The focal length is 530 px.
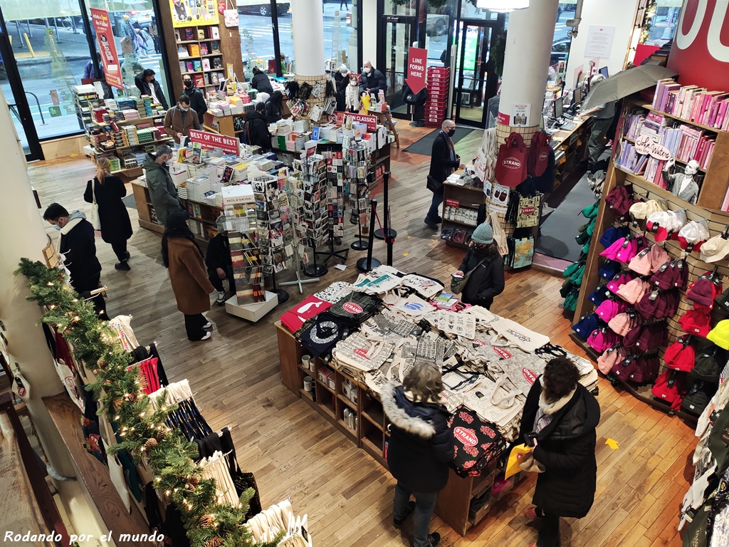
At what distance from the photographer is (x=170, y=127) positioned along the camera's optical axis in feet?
33.8

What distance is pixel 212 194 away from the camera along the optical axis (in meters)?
7.59

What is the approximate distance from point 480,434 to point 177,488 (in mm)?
2288

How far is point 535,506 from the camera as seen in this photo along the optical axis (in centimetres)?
410

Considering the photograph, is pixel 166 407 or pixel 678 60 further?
pixel 678 60

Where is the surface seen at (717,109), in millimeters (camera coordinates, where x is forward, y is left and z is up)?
(4250, -2841, 1321)

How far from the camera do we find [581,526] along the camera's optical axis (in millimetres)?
4066

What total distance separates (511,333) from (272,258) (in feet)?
10.2

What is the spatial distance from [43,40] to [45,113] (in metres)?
1.53

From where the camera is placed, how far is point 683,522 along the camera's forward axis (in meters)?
3.86

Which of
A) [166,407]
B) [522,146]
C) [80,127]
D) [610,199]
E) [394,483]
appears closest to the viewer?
[166,407]

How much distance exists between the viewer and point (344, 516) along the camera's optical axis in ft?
13.5

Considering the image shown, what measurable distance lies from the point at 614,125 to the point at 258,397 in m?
6.95

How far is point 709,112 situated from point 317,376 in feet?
13.2

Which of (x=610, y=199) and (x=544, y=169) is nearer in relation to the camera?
(x=610, y=199)

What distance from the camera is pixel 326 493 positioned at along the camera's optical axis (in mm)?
4316

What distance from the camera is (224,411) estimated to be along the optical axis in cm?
515

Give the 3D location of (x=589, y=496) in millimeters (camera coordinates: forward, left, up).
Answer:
(3459, -1477, -1458)

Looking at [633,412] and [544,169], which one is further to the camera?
[544,169]

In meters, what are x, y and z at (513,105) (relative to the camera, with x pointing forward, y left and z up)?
(6.88, -1.95, 2.20)

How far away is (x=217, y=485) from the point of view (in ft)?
7.84

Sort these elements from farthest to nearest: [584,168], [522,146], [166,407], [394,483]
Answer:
[584,168] → [522,146] → [394,483] → [166,407]

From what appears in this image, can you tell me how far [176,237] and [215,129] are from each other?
6.97 m
